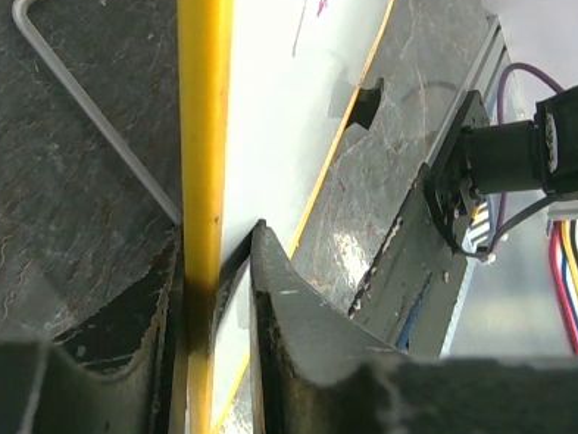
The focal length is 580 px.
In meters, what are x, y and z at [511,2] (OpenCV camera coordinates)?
(0.277, -0.270, 0.730)

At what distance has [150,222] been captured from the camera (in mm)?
228

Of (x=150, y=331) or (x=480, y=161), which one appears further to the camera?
(x=480, y=161)

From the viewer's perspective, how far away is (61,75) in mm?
191

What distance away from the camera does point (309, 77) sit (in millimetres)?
146

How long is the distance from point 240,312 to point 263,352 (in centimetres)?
7.0

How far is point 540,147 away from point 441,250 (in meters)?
0.116

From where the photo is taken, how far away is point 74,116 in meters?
0.199

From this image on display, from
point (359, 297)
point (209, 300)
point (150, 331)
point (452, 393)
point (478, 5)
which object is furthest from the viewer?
point (478, 5)

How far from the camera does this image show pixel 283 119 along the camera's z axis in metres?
0.131

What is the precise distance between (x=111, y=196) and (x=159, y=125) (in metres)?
0.041

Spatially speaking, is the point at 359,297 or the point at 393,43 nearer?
the point at 359,297

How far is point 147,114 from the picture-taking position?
9.06 inches

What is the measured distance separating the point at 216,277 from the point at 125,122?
0.125 meters

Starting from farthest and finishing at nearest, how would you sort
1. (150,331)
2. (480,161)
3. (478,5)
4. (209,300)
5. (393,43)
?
(478,5) → (480,161) → (393,43) → (209,300) → (150,331)

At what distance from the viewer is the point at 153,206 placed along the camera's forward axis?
0.229m

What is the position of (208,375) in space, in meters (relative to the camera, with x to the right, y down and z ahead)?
(-0.020, 0.039, 0.145)

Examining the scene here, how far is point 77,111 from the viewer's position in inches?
7.91

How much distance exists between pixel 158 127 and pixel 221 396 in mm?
114

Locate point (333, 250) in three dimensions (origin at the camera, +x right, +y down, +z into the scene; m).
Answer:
(0.025, 0.019, 0.349)

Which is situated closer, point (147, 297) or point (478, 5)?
point (147, 297)

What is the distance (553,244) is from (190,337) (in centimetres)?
83.7

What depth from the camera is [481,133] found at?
0.538 m
